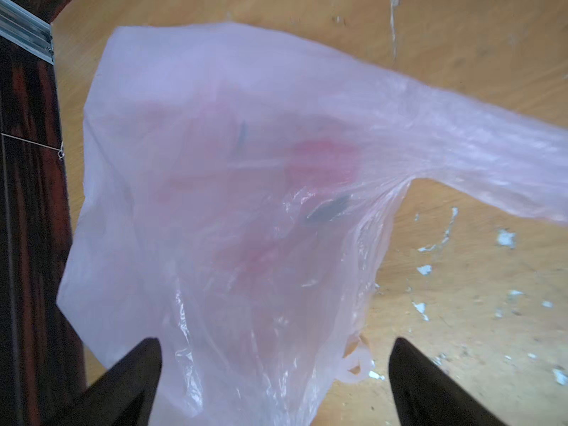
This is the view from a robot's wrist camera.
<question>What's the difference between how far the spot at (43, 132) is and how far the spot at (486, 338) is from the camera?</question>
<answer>around 23.7 cm</answer>
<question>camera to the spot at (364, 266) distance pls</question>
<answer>around 18.8 cm</answer>
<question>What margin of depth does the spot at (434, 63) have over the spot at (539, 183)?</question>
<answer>around 2.5 cm</answer>
